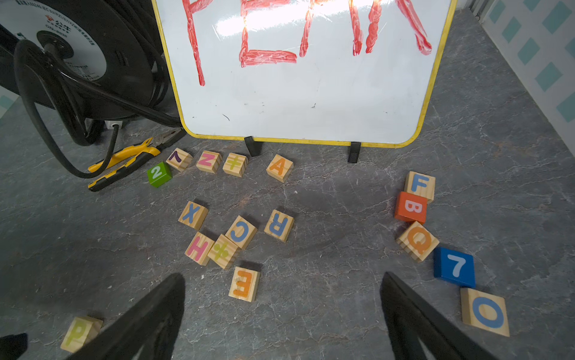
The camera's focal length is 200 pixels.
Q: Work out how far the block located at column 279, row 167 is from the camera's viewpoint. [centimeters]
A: 30.0 cm.
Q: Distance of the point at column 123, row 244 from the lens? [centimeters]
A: 29.9 cm.
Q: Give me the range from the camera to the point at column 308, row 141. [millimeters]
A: 301 mm.
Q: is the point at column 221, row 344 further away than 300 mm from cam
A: No.
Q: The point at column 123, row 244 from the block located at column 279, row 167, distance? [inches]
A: 10.0 in.
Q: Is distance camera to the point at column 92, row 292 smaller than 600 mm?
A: Yes.
